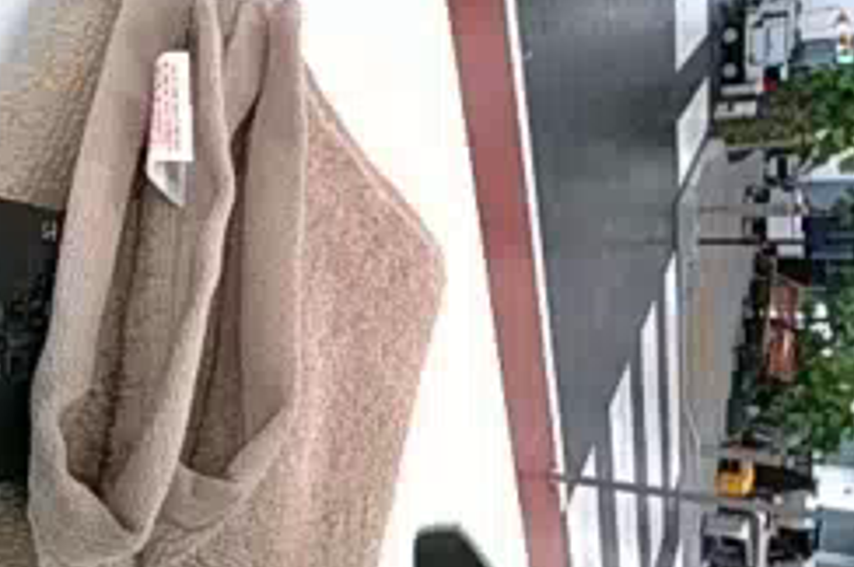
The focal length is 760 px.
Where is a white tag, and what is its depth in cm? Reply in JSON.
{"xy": [173, 106], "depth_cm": 21.8}
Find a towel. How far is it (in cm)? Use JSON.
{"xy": [355, 362], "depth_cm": 31.6}
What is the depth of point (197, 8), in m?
0.23
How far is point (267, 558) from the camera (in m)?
0.27
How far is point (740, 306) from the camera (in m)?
8.00
